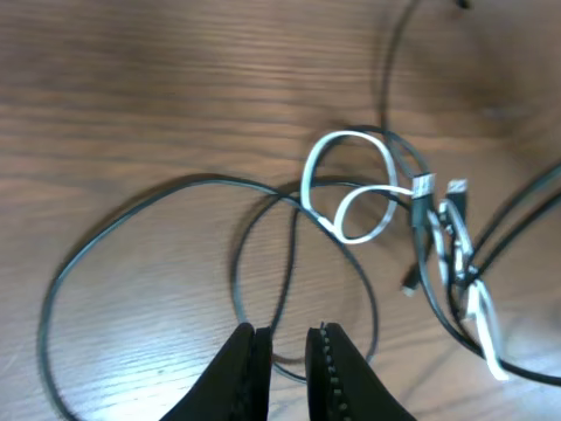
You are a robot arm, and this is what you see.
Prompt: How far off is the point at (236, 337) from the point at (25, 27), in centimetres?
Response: 27.3 cm.

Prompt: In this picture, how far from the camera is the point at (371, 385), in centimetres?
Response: 6.5 cm.

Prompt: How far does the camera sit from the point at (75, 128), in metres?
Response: 0.258 m.

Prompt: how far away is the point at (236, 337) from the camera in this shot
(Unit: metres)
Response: 0.084 m.

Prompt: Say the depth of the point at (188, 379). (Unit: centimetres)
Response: 27.3 cm.

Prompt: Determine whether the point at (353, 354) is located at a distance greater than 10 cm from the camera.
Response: No.

